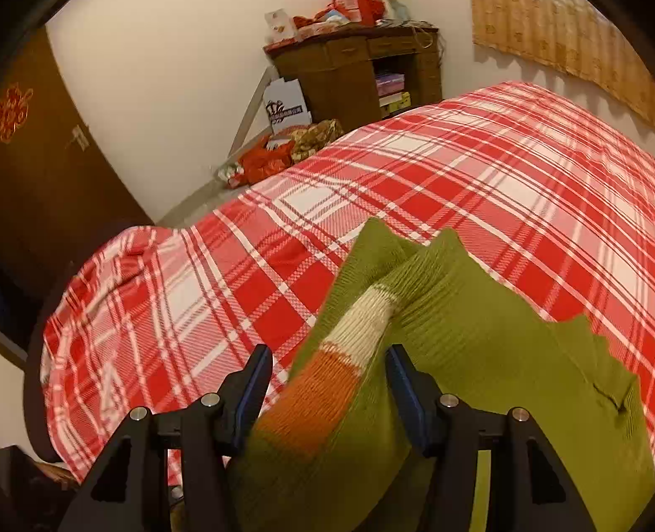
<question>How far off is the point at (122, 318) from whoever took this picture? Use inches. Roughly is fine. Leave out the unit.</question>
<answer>9</answer>
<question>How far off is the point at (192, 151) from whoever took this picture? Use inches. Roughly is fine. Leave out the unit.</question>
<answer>52</answer>
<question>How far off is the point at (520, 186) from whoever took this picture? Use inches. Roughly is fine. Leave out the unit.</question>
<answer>8</answer>
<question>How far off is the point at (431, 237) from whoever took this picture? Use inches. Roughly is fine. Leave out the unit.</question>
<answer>8</answer>
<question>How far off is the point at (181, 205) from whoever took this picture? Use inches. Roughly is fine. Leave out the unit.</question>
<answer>58</answer>
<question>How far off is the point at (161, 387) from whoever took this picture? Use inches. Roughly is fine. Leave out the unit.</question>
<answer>6</answer>
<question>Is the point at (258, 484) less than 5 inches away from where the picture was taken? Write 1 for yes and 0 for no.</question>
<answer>1</answer>
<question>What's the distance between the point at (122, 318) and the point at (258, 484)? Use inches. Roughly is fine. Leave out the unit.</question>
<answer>10</answer>
